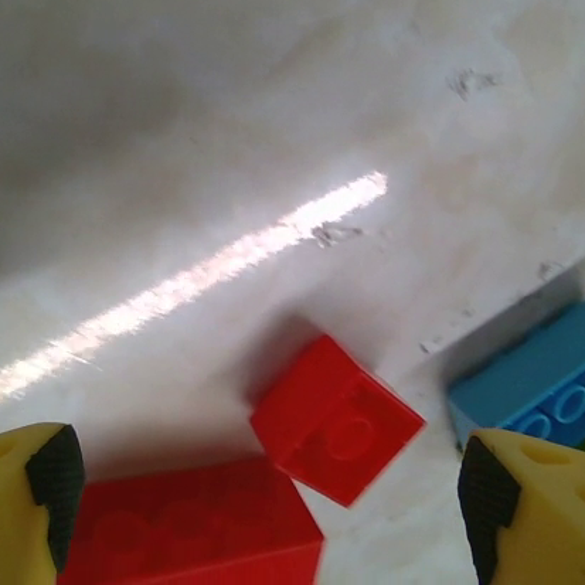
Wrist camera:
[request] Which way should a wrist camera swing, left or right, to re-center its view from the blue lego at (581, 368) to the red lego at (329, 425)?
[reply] left
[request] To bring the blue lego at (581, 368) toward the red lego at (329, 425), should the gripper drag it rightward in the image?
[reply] no
